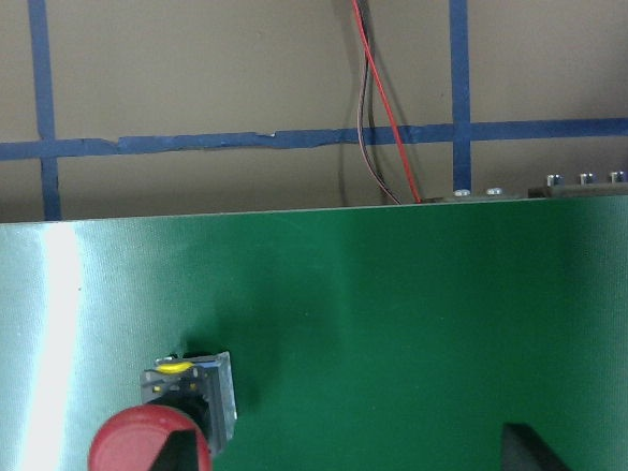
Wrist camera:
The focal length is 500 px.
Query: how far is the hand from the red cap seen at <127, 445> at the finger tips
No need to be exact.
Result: Close to 8 cm.
